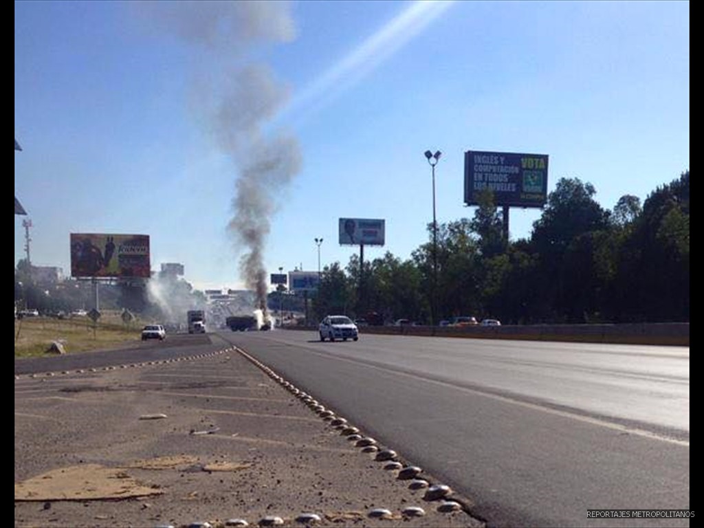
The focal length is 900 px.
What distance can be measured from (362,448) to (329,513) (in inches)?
143

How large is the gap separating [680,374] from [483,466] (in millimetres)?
13638

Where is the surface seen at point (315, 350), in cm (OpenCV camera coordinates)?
(-182, 427, 4428)

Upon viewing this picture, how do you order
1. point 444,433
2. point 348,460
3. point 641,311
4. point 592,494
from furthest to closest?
1. point 641,311
2. point 444,433
3. point 348,460
4. point 592,494

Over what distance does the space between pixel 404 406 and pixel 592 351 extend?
825 inches

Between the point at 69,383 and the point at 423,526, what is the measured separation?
18.1m

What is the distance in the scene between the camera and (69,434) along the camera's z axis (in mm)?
12867

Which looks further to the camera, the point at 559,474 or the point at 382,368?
the point at 382,368

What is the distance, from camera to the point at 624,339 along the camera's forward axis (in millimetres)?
42969

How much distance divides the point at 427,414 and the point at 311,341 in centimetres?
4785

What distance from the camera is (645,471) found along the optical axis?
9.06 m

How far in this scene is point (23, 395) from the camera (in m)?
19.5

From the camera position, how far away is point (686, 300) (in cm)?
6419

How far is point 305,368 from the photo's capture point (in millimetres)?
28766

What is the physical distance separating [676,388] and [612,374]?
13.9 ft

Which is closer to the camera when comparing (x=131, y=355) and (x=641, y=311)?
(x=131, y=355)

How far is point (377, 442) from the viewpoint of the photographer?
38.7 feet

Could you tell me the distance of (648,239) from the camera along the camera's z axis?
2672 inches

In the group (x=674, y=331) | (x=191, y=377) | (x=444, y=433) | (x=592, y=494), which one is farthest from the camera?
(x=674, y=331)

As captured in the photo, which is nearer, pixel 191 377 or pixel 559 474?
pixel 559 474

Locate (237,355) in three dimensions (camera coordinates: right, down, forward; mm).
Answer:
(-5139, 4120, 40188)

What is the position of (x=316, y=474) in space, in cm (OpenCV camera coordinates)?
(-37, 222, 942)

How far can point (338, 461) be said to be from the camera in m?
10.2
